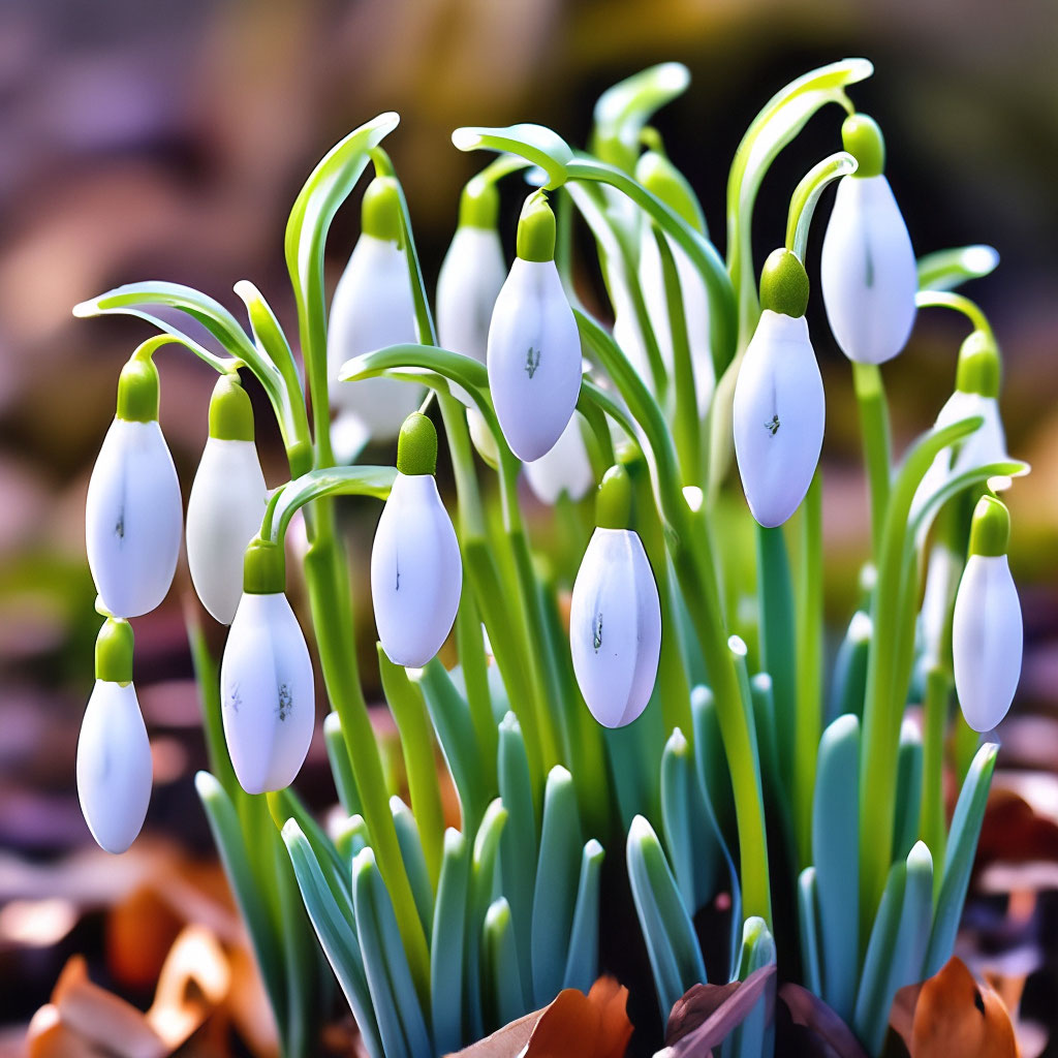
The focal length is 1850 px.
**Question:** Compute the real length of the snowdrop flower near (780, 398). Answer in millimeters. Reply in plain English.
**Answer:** The overall length of the snowdrop flower near (780, 398) works out to 26 millimeters.

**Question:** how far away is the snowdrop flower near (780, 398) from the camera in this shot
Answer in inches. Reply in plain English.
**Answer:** From the lens, the snowdrop flower near (780, 398) is about 6.8 inches away.

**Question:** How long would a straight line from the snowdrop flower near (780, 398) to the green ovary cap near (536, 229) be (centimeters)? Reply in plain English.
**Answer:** Between the snowdrop flower near (780, 398) and the green ovary cap near (536, 229), the distance is 2.8 centimeters.

